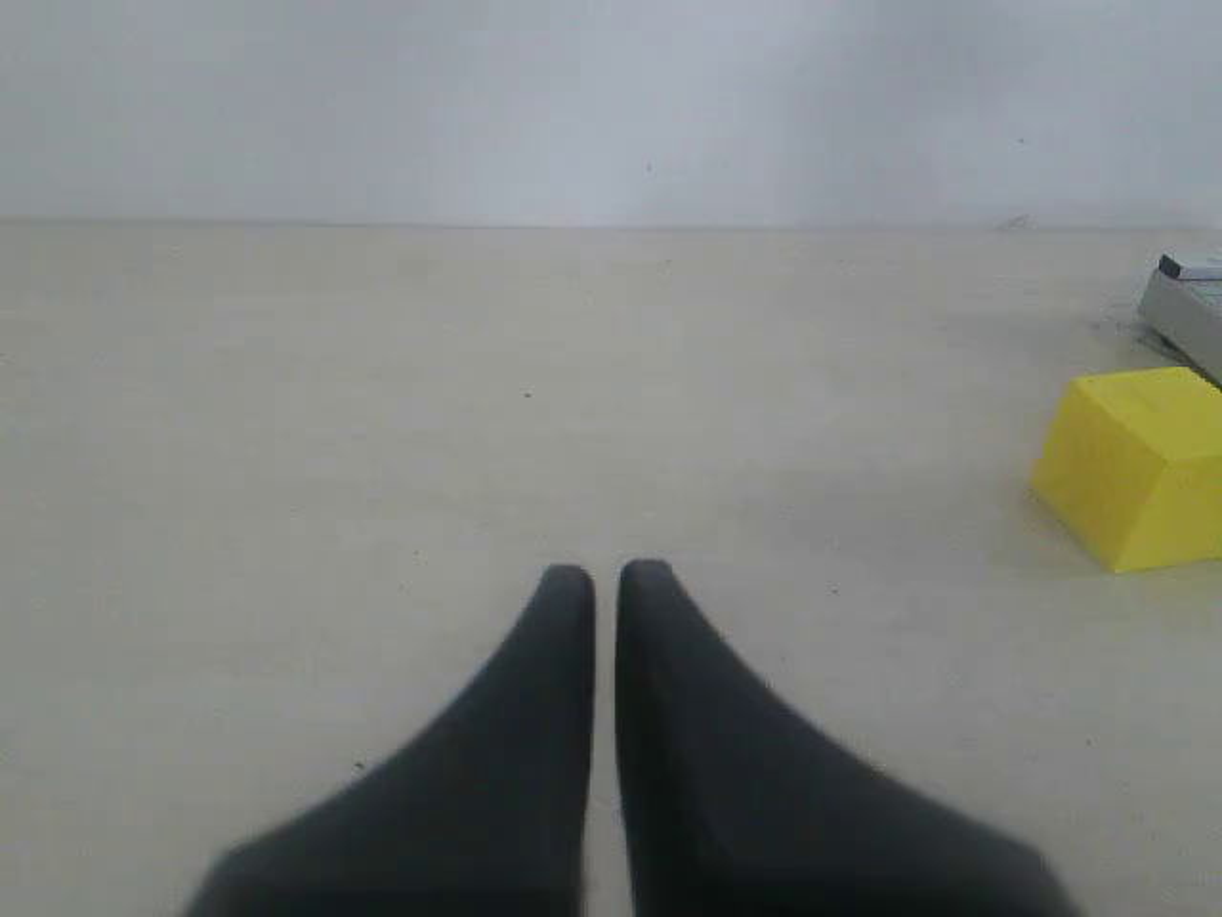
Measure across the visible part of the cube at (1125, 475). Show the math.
Physical size: about 8.5 cm
Opposite edges: (1125, 371), (1125, 570)
Size in the image = 570 - 371 = 199 px
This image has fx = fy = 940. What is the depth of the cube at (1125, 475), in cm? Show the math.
Distance = focal length * physical size / size in the image = 940 * 8.5 / 199 = 40.2 cm
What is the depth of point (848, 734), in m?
0.32
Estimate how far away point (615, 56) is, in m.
0.62
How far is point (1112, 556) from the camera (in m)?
0.39
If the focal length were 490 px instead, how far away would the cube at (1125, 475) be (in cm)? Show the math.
Distance = focal length * physical size / size in the image = 490 * 8.5 / 199 = 20.9 cm
